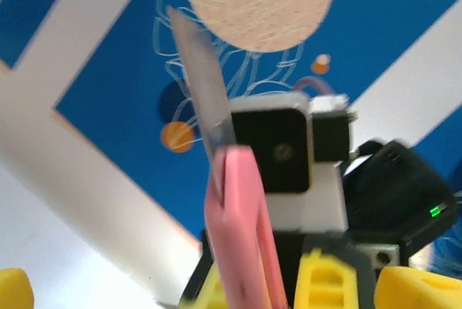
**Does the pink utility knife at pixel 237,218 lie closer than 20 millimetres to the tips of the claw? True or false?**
False

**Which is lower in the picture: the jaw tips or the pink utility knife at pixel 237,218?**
The jaw tips

